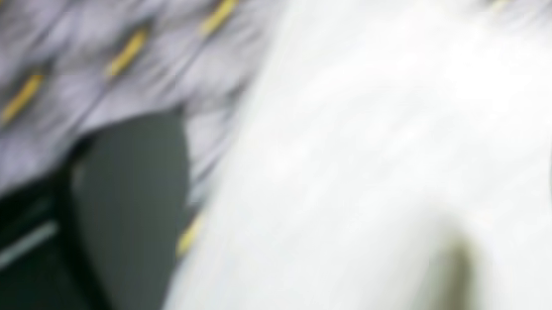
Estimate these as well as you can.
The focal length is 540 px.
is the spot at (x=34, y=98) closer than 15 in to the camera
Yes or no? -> Yes
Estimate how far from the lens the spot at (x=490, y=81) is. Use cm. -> 16.3 cm
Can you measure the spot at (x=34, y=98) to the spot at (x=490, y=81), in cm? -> 13.3 cm
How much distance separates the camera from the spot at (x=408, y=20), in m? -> 0.169 m
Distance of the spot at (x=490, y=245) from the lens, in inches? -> 5.9 in
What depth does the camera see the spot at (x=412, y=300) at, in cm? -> 14.7 cm
